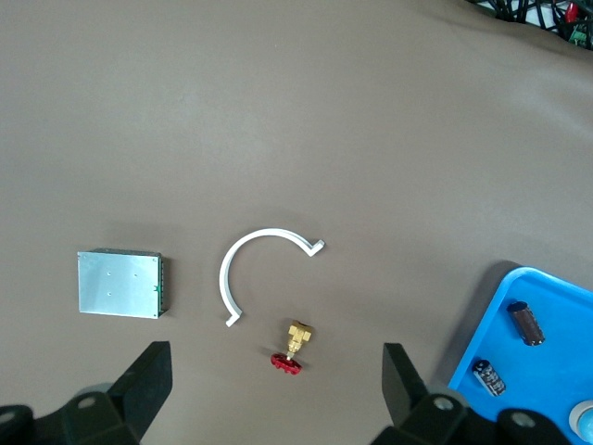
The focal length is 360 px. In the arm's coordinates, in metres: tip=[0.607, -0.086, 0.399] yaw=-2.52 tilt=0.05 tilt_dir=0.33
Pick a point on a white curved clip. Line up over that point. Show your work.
White curved clip: at (309, 249)
Spot straight below the gripper: (306, 249)
Offset right in the picture: about 0.005 m
Offset up in the picture: about -0.001 m
Picture right, in the arm's axes = (cos(yaw), sin(yaw)) = (cos(-2.52), sin(-2.52)) = (-0.813, -0.582)
Picture up, in the arm's axes = (-sin(yaw), cos(yaw)) = (0.582, -0.813)
Move = offset right * picture right + offset up * picture up = 0.005 * (-0.813, -0.582) + (-0.001) * (0.582, -0.813) = (-0.005, -0.002) m
Goal = tip + move = (0.607, -0.086) + (-0.005, -0.002) = (0.602, -0.088) m
Length of the move = sqrt((-0.005)^2 + (-0.002)^2) = 0.005 m
Lined up to begin with (within 0.02 m)? 0.005 < 0.02, so yes
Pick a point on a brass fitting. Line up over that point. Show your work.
Brass fitting: at (299, 333)
Spot straight below the gripper: (306, 249)
Offset right in the picture: about -0.014 m
Offset up in the picture: about -0.131 m
Picture right, in the arm's axes = (cos(yaw), sin(yaw)) = (cos(-2.52), sin(-2.52)) = (-0.813, -0.582)
Picture up, in the arm's axes = (-sin(yaw), cos(yaw)) = (0.582, -0.813)
Move = offset right * picture right + offset up * picture up = -0.014 * (-0.813, -0.582) + (-0.131) * (0.582, -0.813) = (-0.065, 0.115) m
Goal = tip + move = (0.607, -0.086) + (-0.065, 0.115) = (0.542, 0.029) m
Length of the move = sqrt((-0.065)^2 + 0.115^2) = 0.132 m
Lined up to begin with (within 0.02 m)? 0.132 >= 0.02, so no
